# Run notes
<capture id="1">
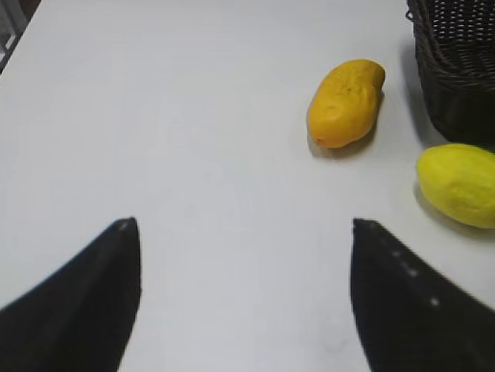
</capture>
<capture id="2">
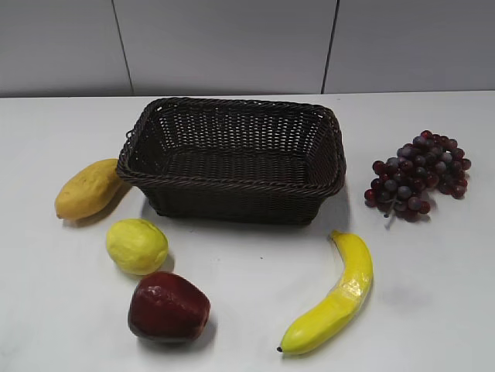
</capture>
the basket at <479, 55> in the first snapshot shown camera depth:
55.8cm
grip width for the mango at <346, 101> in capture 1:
6.3cm
